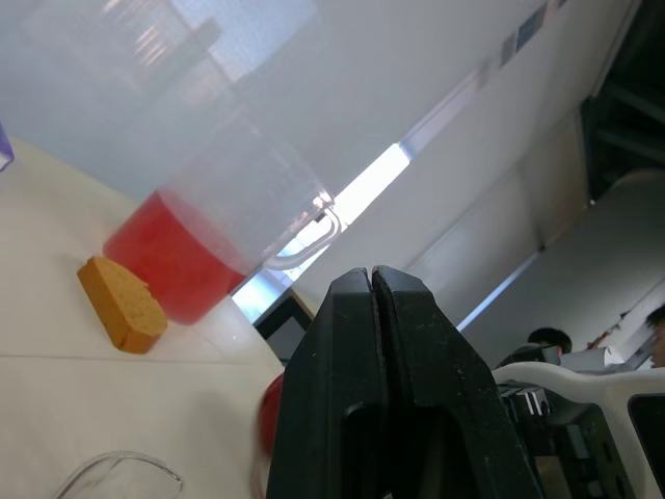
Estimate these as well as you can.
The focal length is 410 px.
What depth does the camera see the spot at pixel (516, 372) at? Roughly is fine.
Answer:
About 7 inches.
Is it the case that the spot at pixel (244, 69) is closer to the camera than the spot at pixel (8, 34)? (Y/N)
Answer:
N.
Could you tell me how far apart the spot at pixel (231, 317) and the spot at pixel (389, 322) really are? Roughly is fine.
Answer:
About 26 inches.
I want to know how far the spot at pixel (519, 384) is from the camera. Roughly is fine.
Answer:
About 7 inches.
